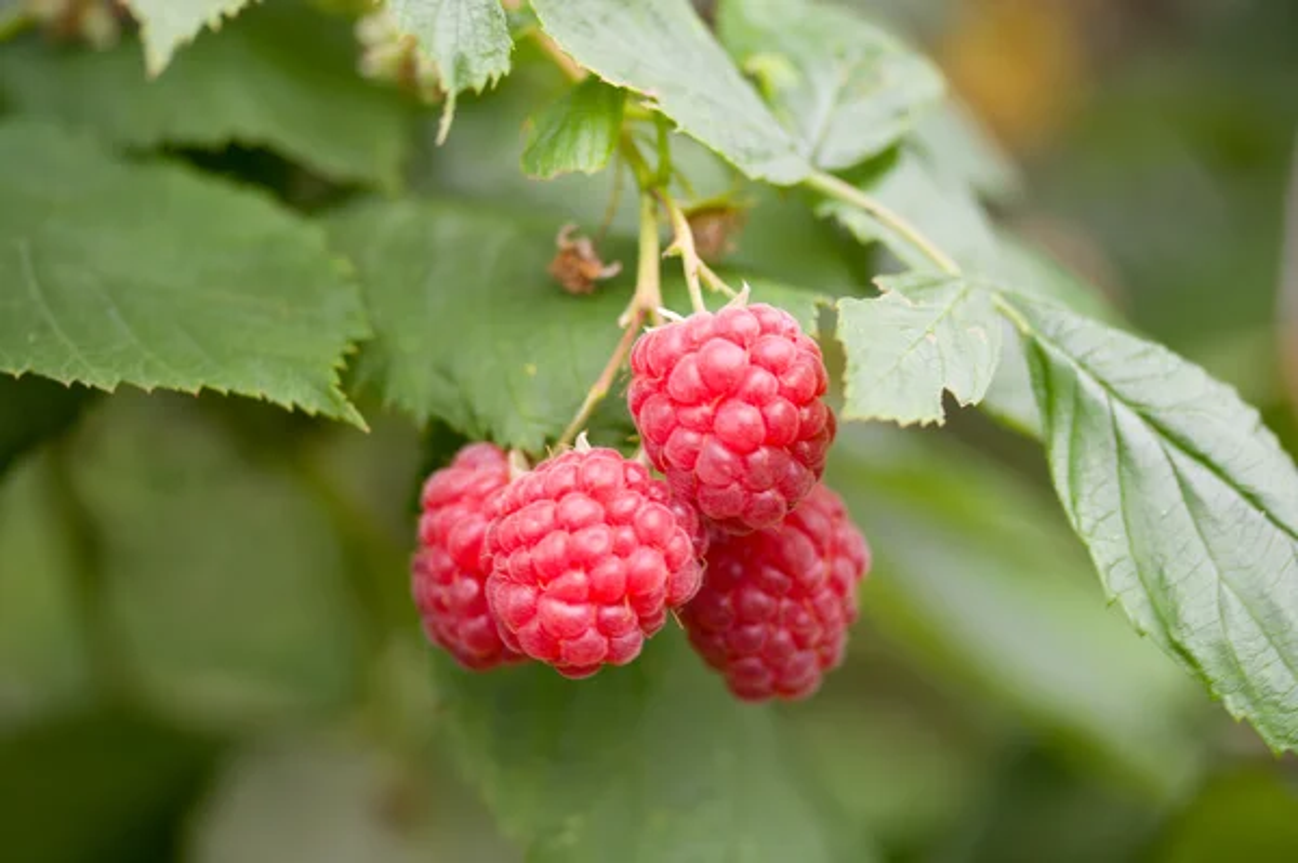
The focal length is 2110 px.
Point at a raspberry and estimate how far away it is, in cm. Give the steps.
Pixel: (734, 412)
Opposite edges: (697, 314), (775, 524)
Apparent size = √((775 − 697)² + (524 − 314)²) = 224 px
Physical size ≈ 2.0 cm
Depth = focal length × physical size / apparent size = 2110 × 2.0 / 224 = 18.8 cm
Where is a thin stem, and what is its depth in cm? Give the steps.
Pixel: (626, 321)
Opposite edges: (570, 444), (656, 202)
Apparent size = √((656 − 570)² + (444 − 202)²) = 257 px
Physical size ≈ 2.6 cm
Depth = focal length × physical size / apparent size = 2110 × 2.6 / 257 = 21.3 cm
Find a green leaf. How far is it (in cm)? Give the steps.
Pixel: (485, 319)
Opposite edges: (364, 288), (810, 319)
Apparent size = √((810 − 364)² + (319 − 288)²) = 447 px
Physical size ≈ 4.8 cm
Depth = focal length × physical size / apparent size = 2110 × 4.8 / 447 = 22.7 cm
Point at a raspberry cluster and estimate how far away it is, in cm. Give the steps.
Pixel: (660, 535)
Opposite edges: (422, 613), (820, 466)
Apparent size = √((820 − 422)² + (613 − 466)²) = 424 px
Physical size ≈ 3.9 cm
Depth = focal length × physical size / apparent size = 2110 × 3.9 / 424 = 19.4 cm
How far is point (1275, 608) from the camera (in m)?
0.204
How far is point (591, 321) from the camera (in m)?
0.220
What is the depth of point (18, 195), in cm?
23.3
